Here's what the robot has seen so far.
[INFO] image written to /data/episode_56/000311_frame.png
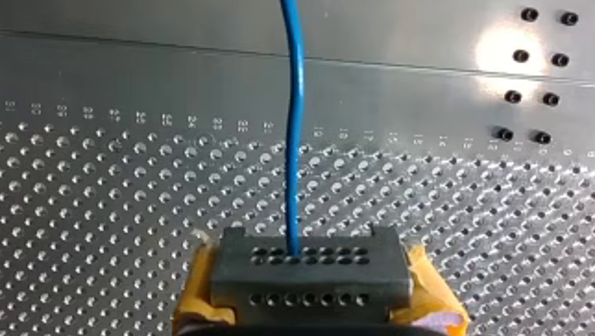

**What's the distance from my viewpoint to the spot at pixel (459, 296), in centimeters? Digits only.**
48.1

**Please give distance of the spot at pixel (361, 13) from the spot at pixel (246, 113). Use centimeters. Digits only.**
11.5

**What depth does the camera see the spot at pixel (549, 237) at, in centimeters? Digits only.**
46.6

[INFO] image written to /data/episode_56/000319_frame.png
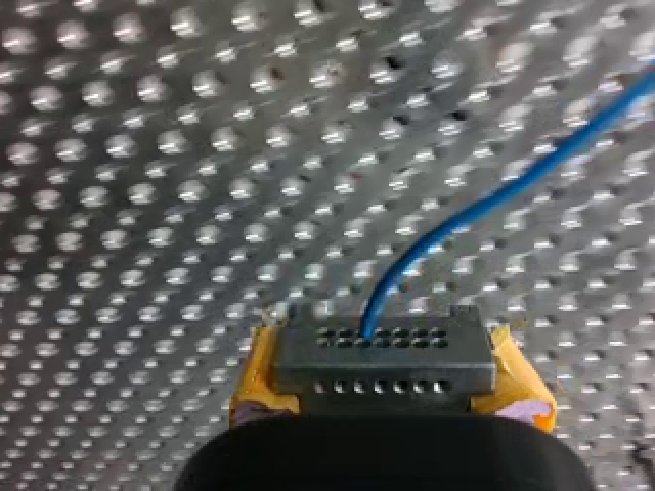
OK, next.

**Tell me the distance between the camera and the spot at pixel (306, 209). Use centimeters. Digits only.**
23.5

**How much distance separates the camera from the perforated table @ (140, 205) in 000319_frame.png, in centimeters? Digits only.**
24.6

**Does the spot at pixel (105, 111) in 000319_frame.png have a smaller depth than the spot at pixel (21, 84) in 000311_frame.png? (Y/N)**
Y

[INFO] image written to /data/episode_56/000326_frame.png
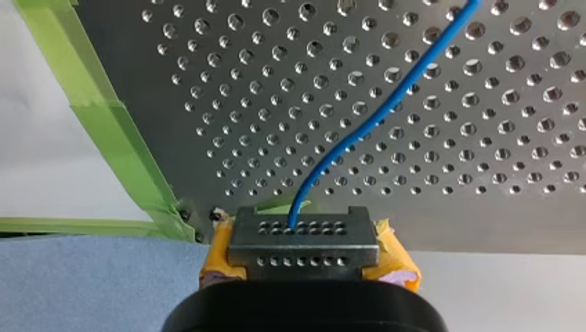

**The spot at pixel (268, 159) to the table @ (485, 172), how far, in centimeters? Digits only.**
14.4

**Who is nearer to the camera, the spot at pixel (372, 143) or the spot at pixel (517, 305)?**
spot at pixel (372, 143)

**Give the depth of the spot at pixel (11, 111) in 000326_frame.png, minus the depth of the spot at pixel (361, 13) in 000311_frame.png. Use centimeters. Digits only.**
-10.1

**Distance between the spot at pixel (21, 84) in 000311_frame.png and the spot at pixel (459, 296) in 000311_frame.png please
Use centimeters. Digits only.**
39.7

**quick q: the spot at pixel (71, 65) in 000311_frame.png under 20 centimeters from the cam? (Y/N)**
N

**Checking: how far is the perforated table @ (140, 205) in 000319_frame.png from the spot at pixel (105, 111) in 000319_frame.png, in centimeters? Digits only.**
3.9

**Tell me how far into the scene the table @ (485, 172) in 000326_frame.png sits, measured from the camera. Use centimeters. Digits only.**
26.7

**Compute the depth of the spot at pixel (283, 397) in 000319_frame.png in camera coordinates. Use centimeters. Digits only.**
11.4

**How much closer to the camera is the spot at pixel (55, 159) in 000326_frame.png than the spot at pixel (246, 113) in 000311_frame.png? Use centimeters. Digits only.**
9.1

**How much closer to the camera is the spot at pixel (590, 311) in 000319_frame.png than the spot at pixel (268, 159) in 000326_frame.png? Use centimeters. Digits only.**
5.5

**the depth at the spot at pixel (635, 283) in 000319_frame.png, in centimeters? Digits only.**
23.0

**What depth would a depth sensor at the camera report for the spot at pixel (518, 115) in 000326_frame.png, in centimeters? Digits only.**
23.4

